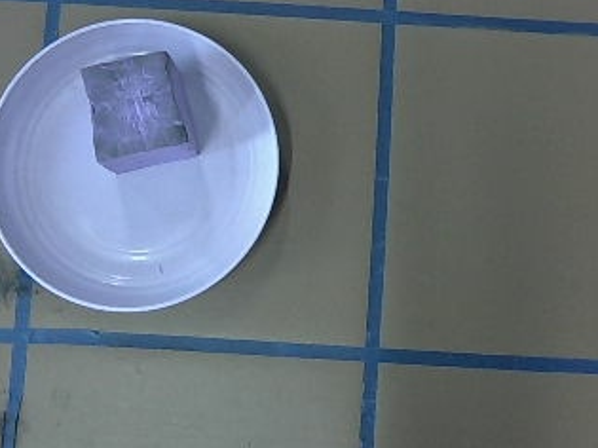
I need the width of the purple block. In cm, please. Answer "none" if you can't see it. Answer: around 5.9 centimetres
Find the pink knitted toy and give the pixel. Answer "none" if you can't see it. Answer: none
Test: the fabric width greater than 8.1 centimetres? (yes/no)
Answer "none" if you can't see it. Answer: none
